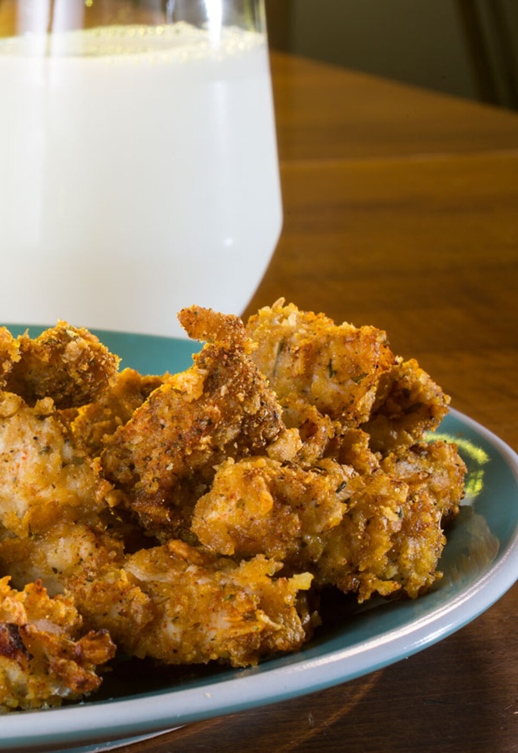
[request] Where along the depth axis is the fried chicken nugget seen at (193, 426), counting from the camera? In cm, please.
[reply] 33.4 centimeters
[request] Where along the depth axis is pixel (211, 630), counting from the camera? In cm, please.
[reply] 31.5 centimeters
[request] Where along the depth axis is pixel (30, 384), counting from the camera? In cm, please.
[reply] 34.3 centimeters
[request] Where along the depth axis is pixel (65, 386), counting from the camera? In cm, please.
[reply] 34.1 centimeters
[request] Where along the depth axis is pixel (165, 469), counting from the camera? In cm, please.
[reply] 33.3 centimeters
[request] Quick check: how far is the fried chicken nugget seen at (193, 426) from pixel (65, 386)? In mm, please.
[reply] 31 millimeters
